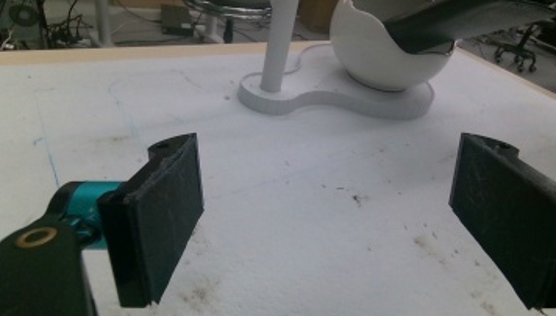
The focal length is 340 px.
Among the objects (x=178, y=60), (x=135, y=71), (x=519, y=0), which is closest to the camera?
(x=519, y=0)

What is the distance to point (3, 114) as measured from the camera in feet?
0.815

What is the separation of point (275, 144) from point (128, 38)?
1961 millimetres

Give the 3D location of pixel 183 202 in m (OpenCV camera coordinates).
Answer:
(-0.025, 0.012, 0.093)

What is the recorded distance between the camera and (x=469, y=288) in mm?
200

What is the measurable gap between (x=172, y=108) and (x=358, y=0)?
0.227 metres

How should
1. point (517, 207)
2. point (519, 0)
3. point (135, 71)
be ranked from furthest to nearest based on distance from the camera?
point (135, 71) > point (519, 0) > point (517, 207)

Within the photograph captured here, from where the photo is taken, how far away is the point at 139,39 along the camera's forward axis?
1.947 meters

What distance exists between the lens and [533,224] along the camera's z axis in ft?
0.230

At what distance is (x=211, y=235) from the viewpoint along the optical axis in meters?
0.199

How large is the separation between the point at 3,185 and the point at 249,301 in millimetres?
155

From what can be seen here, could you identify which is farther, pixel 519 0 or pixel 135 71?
pixel 135 71

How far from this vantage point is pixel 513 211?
0.251 ft

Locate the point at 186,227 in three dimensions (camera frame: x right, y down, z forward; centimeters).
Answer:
(-2.5, 1.9, 9.5)

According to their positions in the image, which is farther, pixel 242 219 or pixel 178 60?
pixel 178 60

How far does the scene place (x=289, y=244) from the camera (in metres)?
0.203

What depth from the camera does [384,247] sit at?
214 mm

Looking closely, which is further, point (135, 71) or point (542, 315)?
point (135, 71)

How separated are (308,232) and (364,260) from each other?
38 millimetres

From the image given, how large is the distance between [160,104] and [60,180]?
10.7cm

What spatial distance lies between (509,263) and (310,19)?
9.229 feet

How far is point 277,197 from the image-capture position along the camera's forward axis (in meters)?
0.232

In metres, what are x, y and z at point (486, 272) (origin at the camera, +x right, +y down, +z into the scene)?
(0.135, 0.074, 0.212)
